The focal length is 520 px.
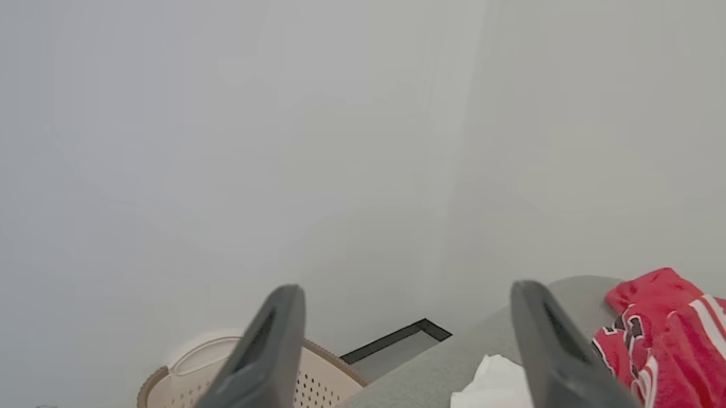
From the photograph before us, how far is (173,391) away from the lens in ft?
2.299

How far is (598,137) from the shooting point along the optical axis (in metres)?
0.728

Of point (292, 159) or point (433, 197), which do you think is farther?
point (433, 197)

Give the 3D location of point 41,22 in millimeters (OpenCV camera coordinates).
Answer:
(-298, -168, 508)

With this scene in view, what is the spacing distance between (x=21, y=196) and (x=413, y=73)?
53.0 cm

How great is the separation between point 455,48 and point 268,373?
0.820 meters

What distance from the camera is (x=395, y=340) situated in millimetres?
1037

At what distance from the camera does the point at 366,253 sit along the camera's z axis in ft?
2.875

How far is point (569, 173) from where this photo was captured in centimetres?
77.2

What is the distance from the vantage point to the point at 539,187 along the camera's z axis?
2.664 ft

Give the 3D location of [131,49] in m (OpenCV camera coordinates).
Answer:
(-0.238, -0.160, 0.561)

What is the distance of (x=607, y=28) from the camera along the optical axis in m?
0.692

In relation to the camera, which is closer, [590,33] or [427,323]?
[590,33]

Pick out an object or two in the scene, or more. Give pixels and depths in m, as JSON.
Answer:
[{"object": "basket", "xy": [318, 377], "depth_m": 0.762}, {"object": "garment", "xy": [677, 362], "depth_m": 0.281}]

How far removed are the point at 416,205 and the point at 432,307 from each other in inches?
9.84

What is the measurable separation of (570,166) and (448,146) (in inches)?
8.63

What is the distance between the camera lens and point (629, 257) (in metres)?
0.727

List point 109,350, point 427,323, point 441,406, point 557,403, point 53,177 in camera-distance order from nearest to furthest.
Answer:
point 557,403, point 441,406, point 53,177, point 109,350, point 427,323
